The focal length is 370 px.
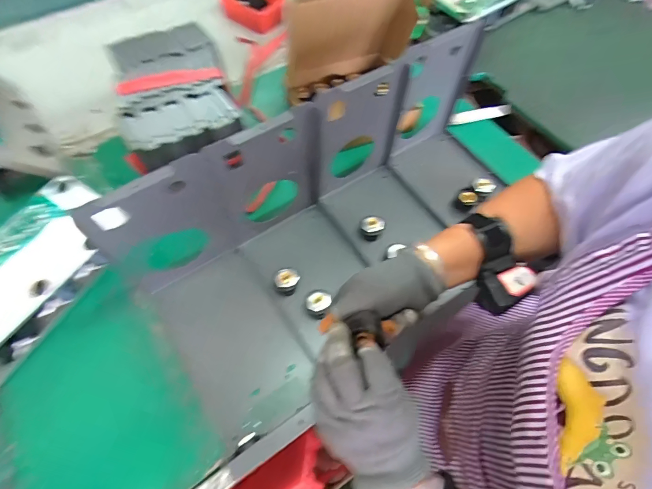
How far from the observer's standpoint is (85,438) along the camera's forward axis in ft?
1.52

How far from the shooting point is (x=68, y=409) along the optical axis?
0.48m

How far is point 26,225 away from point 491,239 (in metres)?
0.61

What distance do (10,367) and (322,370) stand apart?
469 mm

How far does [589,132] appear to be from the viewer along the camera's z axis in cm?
117.7

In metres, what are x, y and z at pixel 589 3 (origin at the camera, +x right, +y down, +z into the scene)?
(0.739, -0.675, 1.024)

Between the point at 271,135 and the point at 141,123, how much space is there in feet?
0.67

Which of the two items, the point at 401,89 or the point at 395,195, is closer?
the point at 401,89

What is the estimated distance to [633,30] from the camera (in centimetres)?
105.9

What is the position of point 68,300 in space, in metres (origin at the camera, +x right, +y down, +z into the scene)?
(-0.375, 0.082, 0.537)

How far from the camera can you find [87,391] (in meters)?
0.49

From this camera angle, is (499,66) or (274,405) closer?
(274,405)

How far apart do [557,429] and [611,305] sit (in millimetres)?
90

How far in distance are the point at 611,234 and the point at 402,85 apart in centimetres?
37.2

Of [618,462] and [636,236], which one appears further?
[636,236]

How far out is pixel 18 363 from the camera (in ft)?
1.64

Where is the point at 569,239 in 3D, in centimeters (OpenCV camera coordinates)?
(21.9, -0.4, 32.8)

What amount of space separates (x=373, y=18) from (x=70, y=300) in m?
0.67

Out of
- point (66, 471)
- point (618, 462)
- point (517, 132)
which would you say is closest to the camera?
point (618, 462)

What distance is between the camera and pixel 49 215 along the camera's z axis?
532 millimetres

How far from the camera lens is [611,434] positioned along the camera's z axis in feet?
0.74

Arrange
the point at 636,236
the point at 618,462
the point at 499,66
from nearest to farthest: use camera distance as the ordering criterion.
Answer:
the point at 618,462 < the point at 636,236 < the point at 499,66

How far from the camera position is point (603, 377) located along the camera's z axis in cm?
23.4
